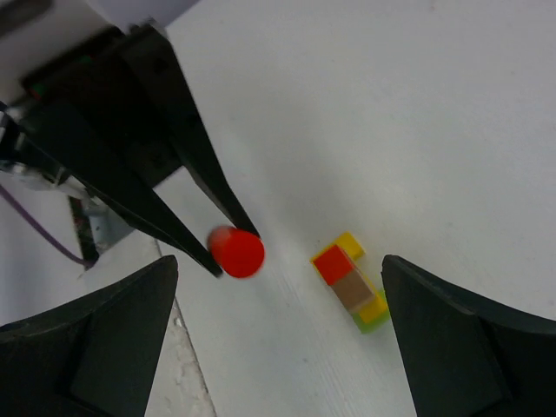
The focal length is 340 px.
The gripper should line up with the green block seen at (366, 327); which way should it move sideways?
Right
which way does the green block seen at (366, 327) move in the image to get to the red-orange block seen at (333, 262), up or down?
Up
From the camera's viewpoint, is the gripper to the left of the red-orange block seen at (333, 262)? Answer yes or no.
Yes
